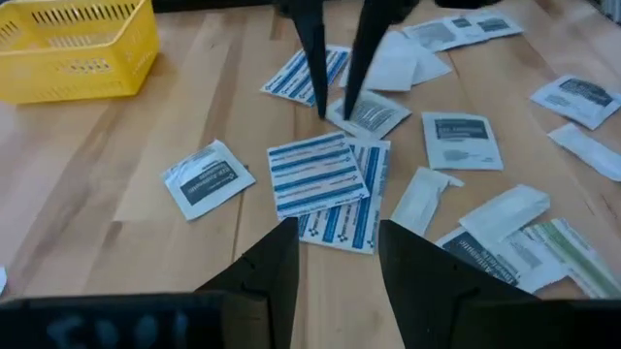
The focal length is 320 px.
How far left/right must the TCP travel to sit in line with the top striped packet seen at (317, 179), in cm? 0.7 cm to the left
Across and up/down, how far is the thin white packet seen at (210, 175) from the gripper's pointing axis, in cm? 8.4 cm to the left, 2.0 cm down
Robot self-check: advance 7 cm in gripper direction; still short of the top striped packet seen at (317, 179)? yes
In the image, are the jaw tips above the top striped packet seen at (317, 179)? no
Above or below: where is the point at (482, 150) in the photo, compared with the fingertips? above
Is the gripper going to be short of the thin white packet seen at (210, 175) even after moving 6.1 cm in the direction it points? yes
